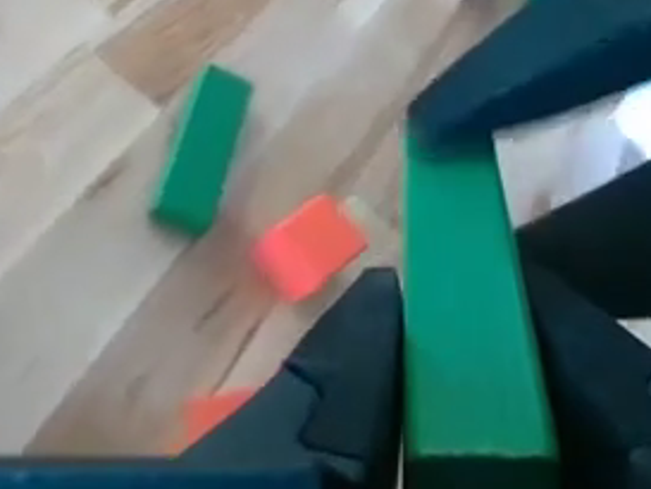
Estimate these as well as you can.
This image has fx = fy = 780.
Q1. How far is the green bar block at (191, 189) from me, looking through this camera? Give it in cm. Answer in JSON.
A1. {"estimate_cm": 31.3}

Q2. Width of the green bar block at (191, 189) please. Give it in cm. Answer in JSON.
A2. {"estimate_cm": 2.3}

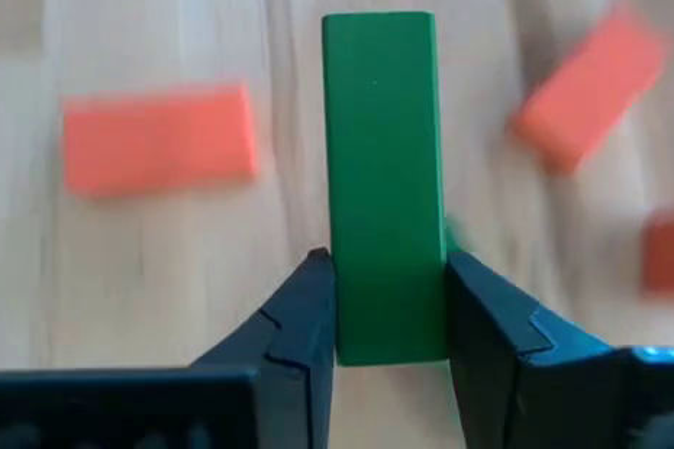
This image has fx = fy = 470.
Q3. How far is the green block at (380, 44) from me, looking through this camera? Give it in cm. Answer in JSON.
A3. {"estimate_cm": 10.2}

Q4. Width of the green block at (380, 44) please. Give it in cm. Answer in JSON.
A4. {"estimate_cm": 2.5}

